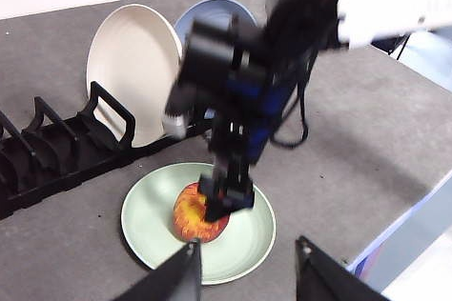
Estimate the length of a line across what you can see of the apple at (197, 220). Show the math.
Real size ≈ 6.7 cm
Edges: (177, 198), (215, 238)
Apparent size = sqrt((215 - 177)^2 + (238 - 198)^2) = 55 px
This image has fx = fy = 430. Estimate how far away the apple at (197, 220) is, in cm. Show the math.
Distance from the camera = focal length * real size / apparent size = 430 * 6.7 / 55 = 52.4 cm
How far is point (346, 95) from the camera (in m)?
0.894
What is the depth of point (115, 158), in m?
0.613
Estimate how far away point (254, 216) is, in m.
0.599
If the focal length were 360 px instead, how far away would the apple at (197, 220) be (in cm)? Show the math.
Distance from the camera = focal length * real size / apparent size = 360 * 6.7 / 55 = 43.9 cm
